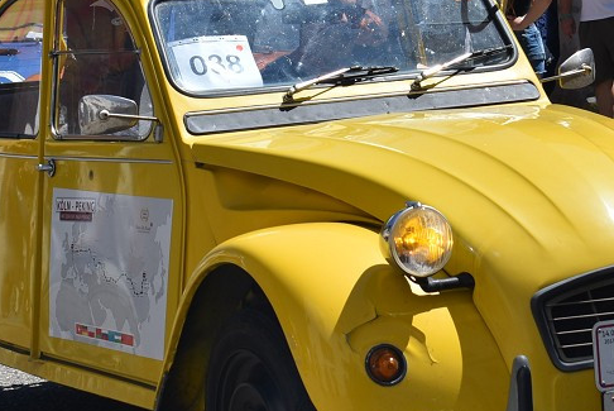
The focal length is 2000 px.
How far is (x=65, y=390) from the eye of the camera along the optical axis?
8.24 meters

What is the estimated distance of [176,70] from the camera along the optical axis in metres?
6.09

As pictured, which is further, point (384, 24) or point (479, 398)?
point (384, 24)

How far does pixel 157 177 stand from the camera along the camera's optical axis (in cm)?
596

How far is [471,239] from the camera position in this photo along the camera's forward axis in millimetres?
5006

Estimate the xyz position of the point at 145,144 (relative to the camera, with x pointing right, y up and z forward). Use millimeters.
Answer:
(-489, 184, 6047)

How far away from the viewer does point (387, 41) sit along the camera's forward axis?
6.41m

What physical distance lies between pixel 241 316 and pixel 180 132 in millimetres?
848

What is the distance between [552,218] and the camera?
16.5ft

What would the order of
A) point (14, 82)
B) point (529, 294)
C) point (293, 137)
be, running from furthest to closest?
1. point (14, 82)
2. point (293, 137)
3. point (529, 294)

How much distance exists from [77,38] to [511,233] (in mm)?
2087

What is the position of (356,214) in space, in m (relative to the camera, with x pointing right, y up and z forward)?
(0.13, -0.02, 5.33)

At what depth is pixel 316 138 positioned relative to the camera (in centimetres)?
576

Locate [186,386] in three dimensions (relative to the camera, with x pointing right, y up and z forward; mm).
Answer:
(-341, -510, 5647)

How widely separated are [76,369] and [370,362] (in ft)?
5.64

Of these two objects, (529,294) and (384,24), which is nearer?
(529,294)

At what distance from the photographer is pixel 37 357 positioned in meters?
6.54

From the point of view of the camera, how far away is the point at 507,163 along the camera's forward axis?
5310 mm

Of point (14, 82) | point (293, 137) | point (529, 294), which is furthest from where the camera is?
point (14, 82)

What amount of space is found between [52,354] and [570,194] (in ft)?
6.81

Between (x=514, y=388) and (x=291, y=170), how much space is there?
104 centimetres

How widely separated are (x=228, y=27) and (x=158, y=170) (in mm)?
568

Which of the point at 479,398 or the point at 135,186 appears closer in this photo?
the point at 479,398
